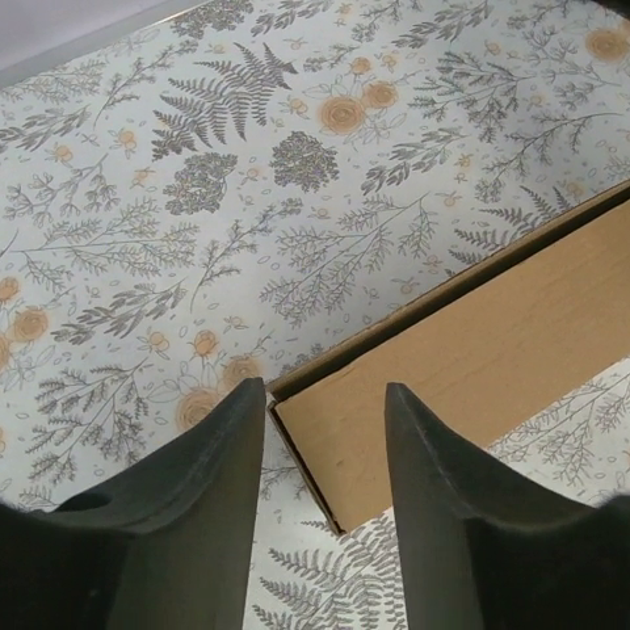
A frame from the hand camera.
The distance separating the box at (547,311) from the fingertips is 5.5 inches.
